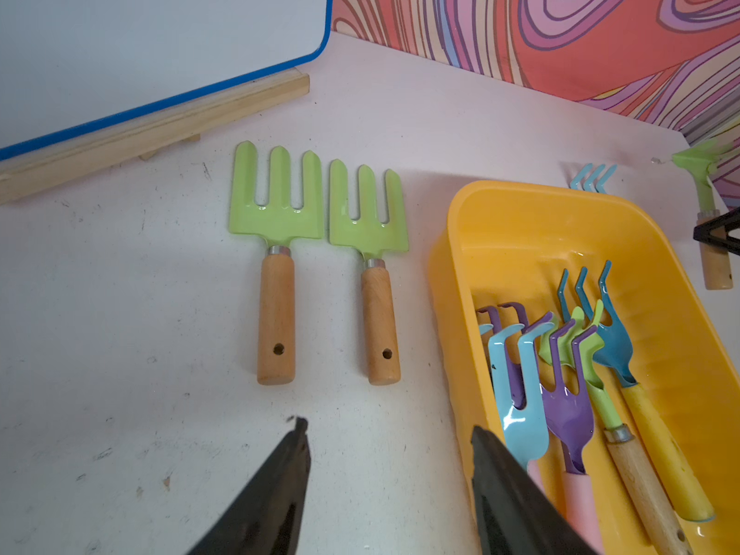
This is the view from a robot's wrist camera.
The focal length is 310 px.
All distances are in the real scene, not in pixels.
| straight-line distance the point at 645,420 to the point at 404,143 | 334 millimetres |
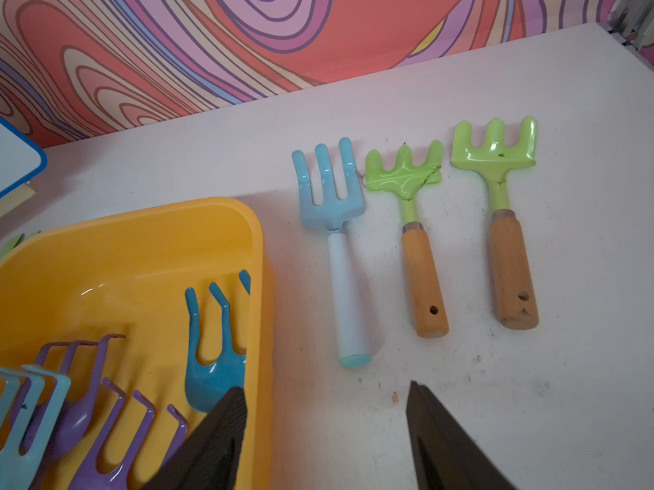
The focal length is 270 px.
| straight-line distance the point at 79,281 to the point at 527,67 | 576 millimetres |
